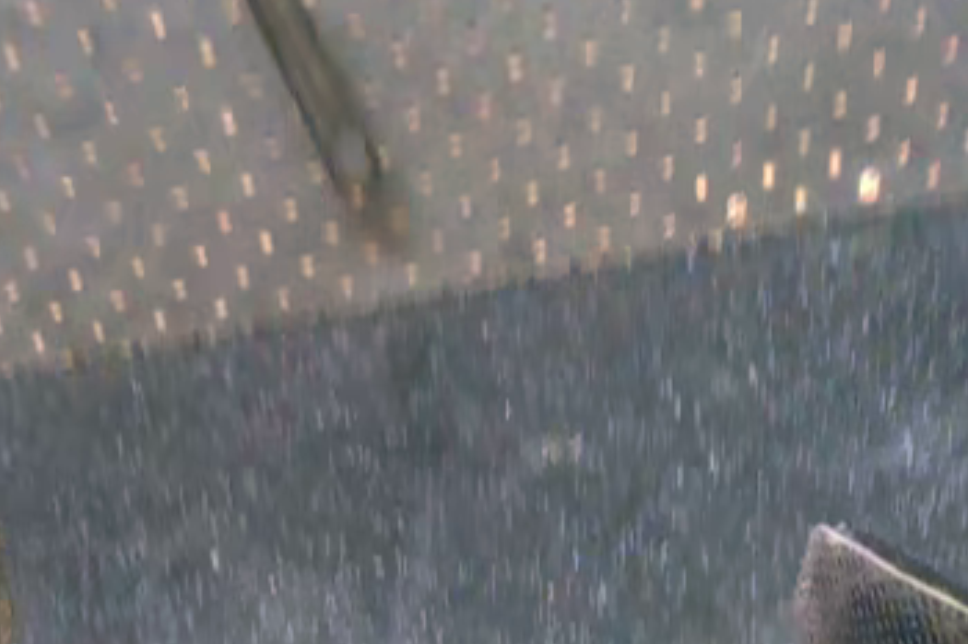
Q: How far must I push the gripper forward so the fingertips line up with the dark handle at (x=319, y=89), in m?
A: 0.229
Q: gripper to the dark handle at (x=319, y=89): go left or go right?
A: left
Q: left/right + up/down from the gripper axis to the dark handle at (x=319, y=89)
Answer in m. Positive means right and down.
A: -0.034, 0.021
